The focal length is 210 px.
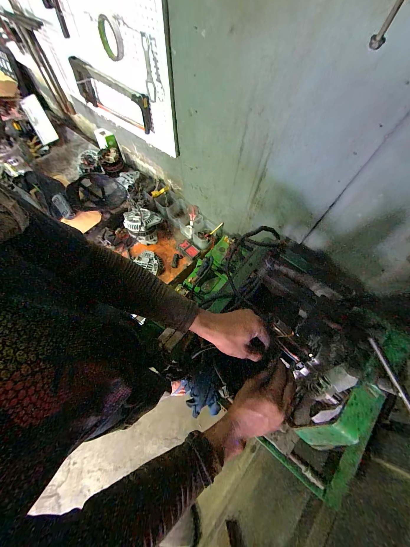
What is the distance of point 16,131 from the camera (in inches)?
45.47

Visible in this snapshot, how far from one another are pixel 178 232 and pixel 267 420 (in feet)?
2.966

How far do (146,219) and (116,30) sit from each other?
0.577 meters

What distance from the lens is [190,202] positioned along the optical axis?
41.24 inches

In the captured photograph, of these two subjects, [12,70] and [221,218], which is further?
[12,70]

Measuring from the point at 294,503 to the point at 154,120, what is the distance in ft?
5.251

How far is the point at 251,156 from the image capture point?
0.635 metres

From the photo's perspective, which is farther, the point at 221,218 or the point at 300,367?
the point at 221,218

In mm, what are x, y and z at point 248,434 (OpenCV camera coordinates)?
(71, 262, 346)

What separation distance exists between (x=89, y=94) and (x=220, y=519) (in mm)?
1933

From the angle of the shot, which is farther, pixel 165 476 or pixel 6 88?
pixel 6 88

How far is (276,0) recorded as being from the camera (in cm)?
39.0

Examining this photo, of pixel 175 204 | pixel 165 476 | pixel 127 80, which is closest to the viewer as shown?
pixel 165 476

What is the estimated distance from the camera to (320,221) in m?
0.656

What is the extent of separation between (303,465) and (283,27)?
0.931 metres

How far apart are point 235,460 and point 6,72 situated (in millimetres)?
2495

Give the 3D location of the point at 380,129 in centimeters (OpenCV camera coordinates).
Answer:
(34.5, -28.4, 41.7)

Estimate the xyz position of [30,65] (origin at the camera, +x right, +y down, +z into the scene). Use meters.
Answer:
(-0.898, -1.073, 1.091)

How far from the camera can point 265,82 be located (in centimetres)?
48.8

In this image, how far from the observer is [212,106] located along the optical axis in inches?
23.80

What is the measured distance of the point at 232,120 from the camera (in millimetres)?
590

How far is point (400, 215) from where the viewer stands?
0.514 meters

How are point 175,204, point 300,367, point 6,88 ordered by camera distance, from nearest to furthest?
1. point 300,367
2. point 175,204
3. point 6,88
